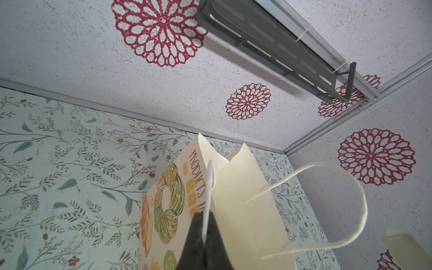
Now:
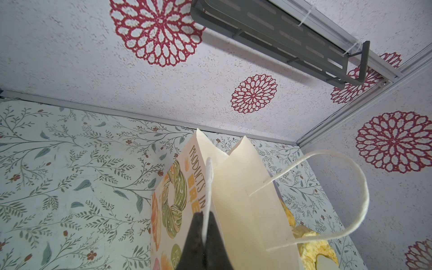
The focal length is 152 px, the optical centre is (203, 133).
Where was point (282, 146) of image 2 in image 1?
[271, 154]
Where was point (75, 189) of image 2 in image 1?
[58, 188]
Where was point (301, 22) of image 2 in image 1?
[298, 38]
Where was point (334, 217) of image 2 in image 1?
[316, 224]
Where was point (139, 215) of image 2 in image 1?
[127, 219]
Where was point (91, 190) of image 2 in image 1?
[77, 190]
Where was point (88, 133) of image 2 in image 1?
[77, 128]
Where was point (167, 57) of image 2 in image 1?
[166, 57]
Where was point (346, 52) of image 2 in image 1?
[335, 70]
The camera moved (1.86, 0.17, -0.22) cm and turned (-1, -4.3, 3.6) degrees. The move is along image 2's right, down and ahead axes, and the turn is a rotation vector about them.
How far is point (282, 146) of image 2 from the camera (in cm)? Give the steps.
In image 1: (271, 154)
Lens distortion: small
With the camera's turn undone = (271, 154) rotated by (1, 4.3, -3.6) degrees = (286, 147)
Parallax in x = 286 − 282 = 4 px, too small to triangulate
Estimated depth ≈ 74.5 cm
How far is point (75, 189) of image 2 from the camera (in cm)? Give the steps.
In image 1: (58, 188)
Lens distortion: small
With the camera's turn undone = (58, 188) rotated by (1, 4.3, -3.6) degrees = (82, 190)
Parallax in x = 82 − 75 = 7 px, too small to triangulate
Estimated depth ≈ 33.3 cm
